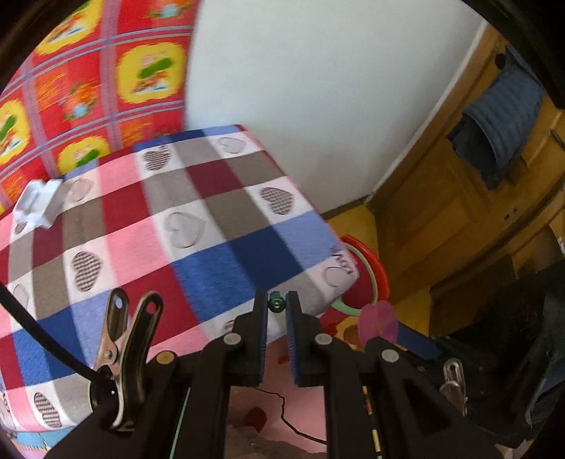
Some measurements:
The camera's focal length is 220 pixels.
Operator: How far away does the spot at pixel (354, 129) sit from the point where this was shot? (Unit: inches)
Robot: 26.2 inches
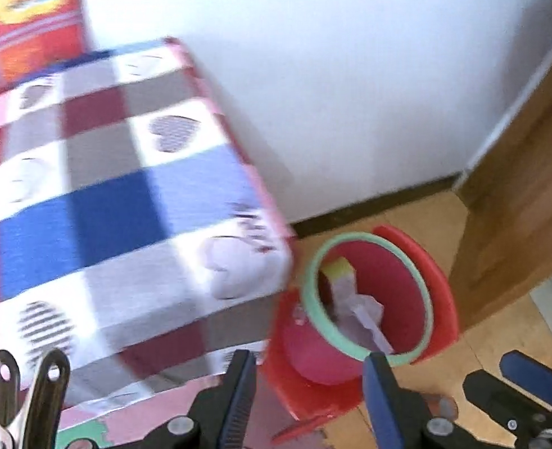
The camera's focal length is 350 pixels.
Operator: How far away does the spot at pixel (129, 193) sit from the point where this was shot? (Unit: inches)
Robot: 9.9 inches
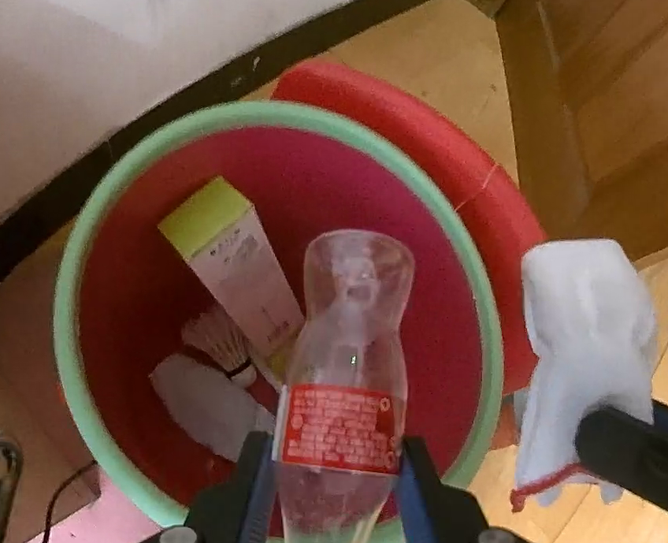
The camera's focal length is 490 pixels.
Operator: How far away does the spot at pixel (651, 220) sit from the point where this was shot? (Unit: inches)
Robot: 21.4 inches
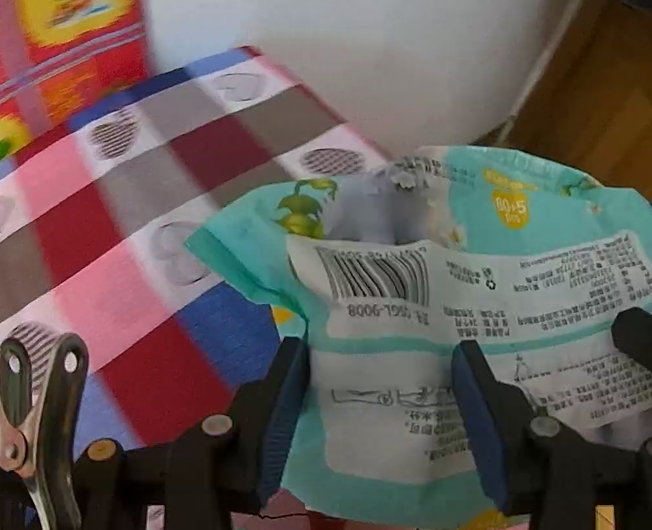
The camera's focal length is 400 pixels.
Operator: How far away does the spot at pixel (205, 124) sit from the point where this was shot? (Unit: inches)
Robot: 13.5 inches
